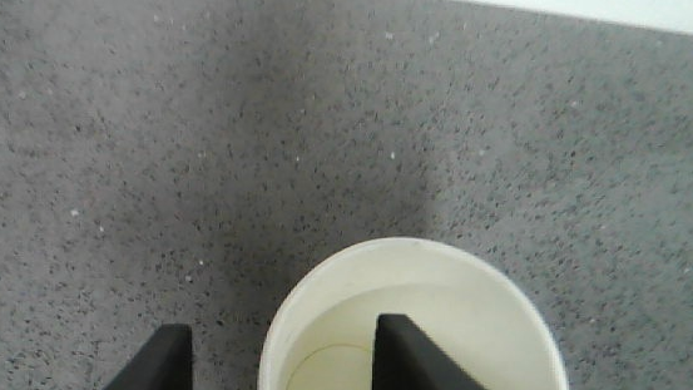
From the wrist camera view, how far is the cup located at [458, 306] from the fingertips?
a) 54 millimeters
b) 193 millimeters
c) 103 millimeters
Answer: c) 103 millimeters
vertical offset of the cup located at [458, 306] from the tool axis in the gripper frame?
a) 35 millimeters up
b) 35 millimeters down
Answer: b) 35 millimeters down
